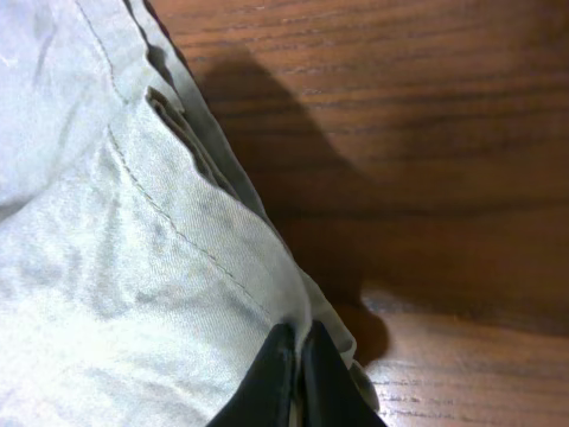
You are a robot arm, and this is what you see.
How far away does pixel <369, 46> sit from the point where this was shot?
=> ~0.121 metres
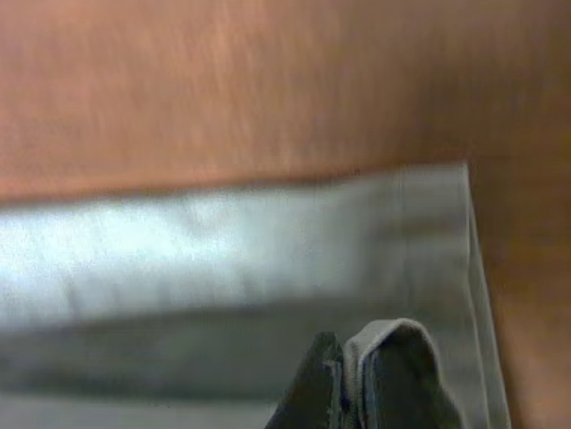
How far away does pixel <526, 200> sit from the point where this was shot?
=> ~0.133 metres
